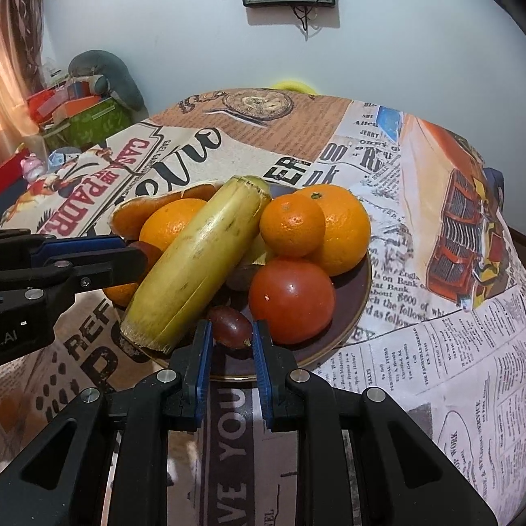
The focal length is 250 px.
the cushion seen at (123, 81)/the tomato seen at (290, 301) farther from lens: cushion
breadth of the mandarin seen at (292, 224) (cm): 3.4
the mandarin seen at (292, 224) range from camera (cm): 11.7
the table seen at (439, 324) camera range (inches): 5.1
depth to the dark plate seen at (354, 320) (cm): 12.9
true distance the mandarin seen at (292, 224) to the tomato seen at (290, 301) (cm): 3.7
